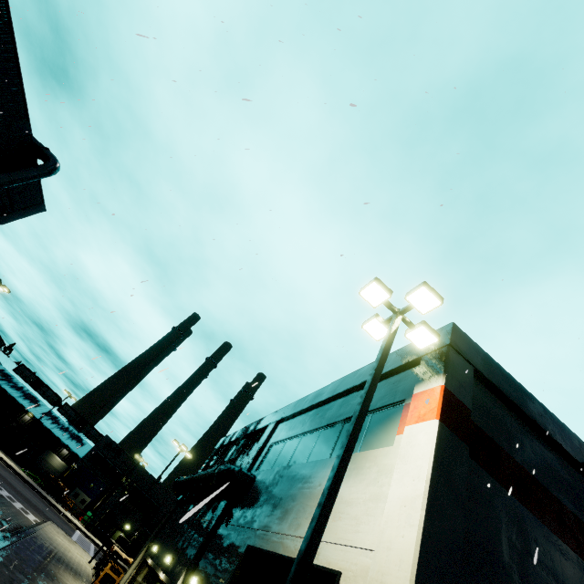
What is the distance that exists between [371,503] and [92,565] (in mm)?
29340

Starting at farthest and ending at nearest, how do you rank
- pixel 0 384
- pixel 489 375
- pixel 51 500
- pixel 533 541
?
1. pixel 0 384
2. pixel 51 500
3. pixel 489 375
4. pixel 533 541

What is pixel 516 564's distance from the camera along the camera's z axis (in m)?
5.71

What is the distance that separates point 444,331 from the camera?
876 centimetres

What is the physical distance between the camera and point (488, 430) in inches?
291

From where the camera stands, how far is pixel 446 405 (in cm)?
680

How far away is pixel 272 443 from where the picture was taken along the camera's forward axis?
1479 cm

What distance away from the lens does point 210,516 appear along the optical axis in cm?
1408

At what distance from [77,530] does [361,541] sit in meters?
47.2

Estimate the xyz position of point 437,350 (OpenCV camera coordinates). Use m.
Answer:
(4.19, 1.69, 8.40)

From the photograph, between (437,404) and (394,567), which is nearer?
(394,567)

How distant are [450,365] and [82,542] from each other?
4339 cm

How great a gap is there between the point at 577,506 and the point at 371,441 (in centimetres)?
527

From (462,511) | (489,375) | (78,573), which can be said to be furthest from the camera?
(78,573)

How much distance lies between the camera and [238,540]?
10.1 meters

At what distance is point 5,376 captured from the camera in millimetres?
53938

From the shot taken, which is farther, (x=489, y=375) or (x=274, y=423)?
(x=274, y=423)

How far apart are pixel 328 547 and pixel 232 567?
188 inches

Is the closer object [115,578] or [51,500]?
[115,578]

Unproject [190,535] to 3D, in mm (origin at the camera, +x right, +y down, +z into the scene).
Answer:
(-5041, 12050, 14469)

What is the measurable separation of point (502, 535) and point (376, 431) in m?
3.30

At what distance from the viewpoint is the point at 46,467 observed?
52219 millimetres

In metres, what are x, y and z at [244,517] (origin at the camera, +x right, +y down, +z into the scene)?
(-1.81, 8.56, 11.06)
